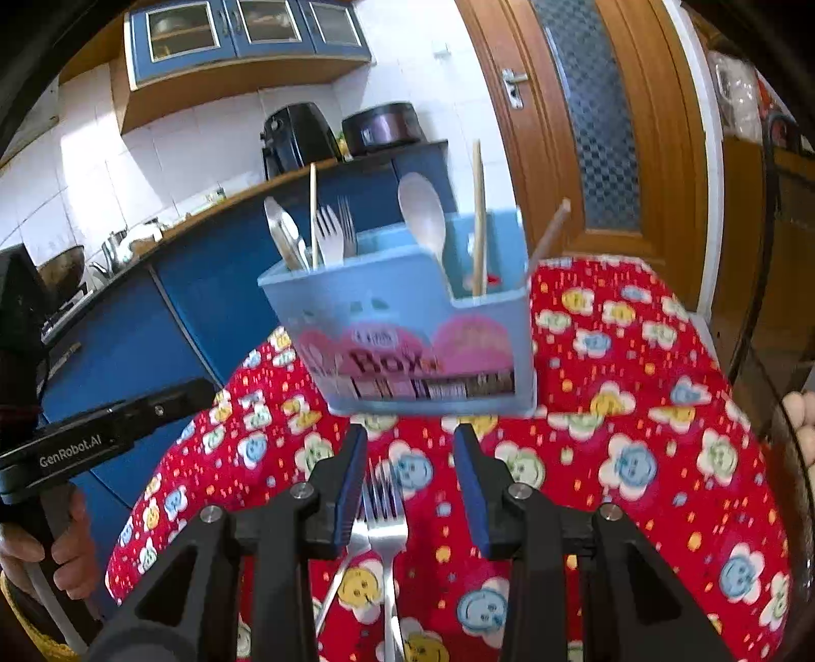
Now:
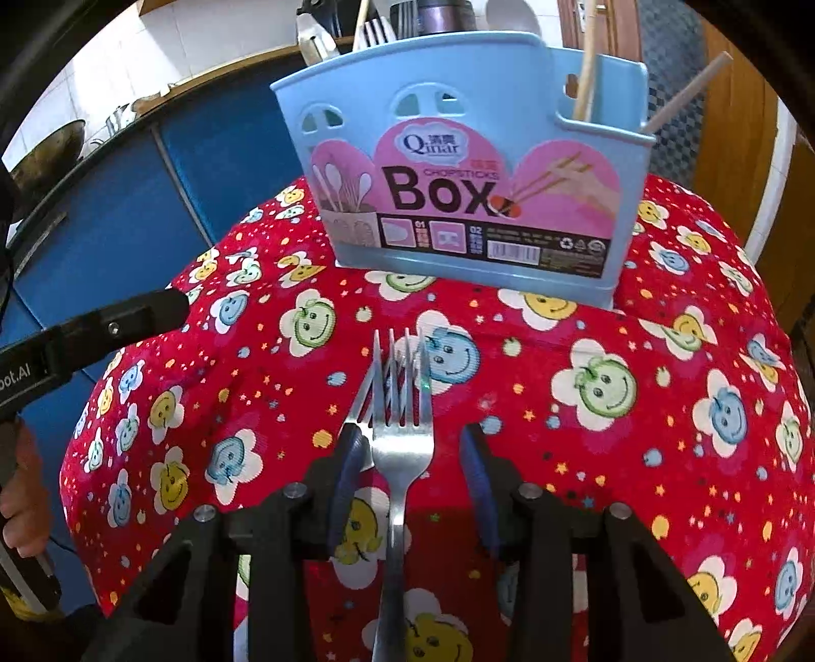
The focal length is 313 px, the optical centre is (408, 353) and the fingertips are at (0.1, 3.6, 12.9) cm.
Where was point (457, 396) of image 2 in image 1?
[420, 498]
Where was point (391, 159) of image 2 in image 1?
[352, 346]
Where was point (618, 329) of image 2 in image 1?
[529, 430]
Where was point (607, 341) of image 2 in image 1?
[520, 441]
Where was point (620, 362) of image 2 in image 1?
[530, 455]
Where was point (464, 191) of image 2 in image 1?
[404, 360]
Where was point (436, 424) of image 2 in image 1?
[408, 517]
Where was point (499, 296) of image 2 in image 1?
[442, 423]
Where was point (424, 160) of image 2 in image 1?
[373, 345]
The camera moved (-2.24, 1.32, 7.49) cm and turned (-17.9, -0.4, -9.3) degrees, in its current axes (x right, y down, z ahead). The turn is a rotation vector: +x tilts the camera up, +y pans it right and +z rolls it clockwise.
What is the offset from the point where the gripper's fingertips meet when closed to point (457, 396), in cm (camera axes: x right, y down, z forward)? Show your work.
Same point in image 1: (420, 498)
Lens distortion: small
Corrected for the turn = (420, 498) rotated by (17.9, 0.4, 9.3) degrees = (407, 392)
Shift in x = 407 - 457 = -50 px
Pixels from centre = 407 - 408 = -1 px
Depth = (focal length * move right - pixels from centre * move ahead) / shift = (313 * (-2.24) - (-1) * 7.49) / (-50) = (-701.12 - (-7.49)) / (-50) = -693.63 / (-50) = 13.9 cm
Right of the camera = (x - centre x) * depth / focal length = (457 - 408) * 13.9 / 313 = 2.2 cm
Down from the camera = (y - centre y) * depth / focal length = (396 - 353) * 13.9 / 313 = 1.9 cm
From the fingertips = (right, down, depth) - fingertips = (2.2, 1.9, 13.9) - (0.1, 3.6, 12.9) = (2.1, -1.7, 1.0) cm
Between the fingers? maybe
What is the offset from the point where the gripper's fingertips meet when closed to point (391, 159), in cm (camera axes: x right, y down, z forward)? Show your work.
Same point in image 1: (352, 346)
Lens distortion: too large to triangulate
Estimated depth ≈ 12.5 cm
Right of the camera ≈ -0.8 cm
Down from the camera ≈ -9.0 cm
From the fingertips = (right, down, depth) - fingertips = (-0.8, -9.0, 12.5) - (0.1, 3.6, 12.9) = (-0.9, -12.6, -0.4) cm
Between the fingers? no
